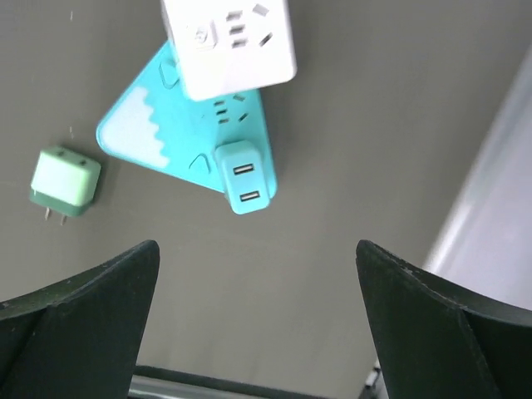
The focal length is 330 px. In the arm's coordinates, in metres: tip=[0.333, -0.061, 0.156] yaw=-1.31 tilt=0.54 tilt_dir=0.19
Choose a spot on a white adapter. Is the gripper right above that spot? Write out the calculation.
White adapter: pixel (233, 45)
Where the gripper would land: (254, 201)
Error right in the picture ≈ -0.010 m
Error up in the picture ≈ 0.089 m
Picture right, in the arm's axes = (cos(yaw), sin(yaw)) = (cos(-1.31), sin(-1.31)) = (0.258, -0.966)
Picture up, in the arm's axes = (-sin(yaw), cos(yaw)) = (0.966, 0.258)
Move = error right · picture right + error up · picture up = -0.010 · (0.258, -0.966) + 0.089 · (0.966, 0.258) = (0.083, 0.033) m
New position = tip + move = (0.333, -0.061) + (0.083, 0.033) = (0.416, -0.028) m
Distance to move = √(0.083² + 0.033²) = 0.089 m
Lined up (within 0.02 m)? 0.089 ≥ 0.02, so no
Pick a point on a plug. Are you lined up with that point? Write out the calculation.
Plug: pixel (65, 176)
Where the gripper would land: (254, 201)
Error right in the picture ≈ -0.146 m
Error up in the picture ≈ 0.003 m
Picture right, in the arm's axes = (cos(yaw), sin(yaw)) = (cos(-1.31), sin(-1.31)) = (0.258, -0.966)
Picture up, in the arm's axes = (-sin(yaw), cos(yaw)) = (0.966, 0.258)
Move = error right · picture right + error up · picture up = -0.146 · (0.258, -0.966) + 0.003 · (0.966, 0.258) = (-0.035, 0.142) m
New position = tip + move = (0.333, -0.061) + (-0.035, 0.142) = (0.298, 0.081) m
Distance to move = √((-0.035)² + 0.142²) = 0.146 m
Lined up (within 0.02 m)? 0.146 ≥ 0.02, so no
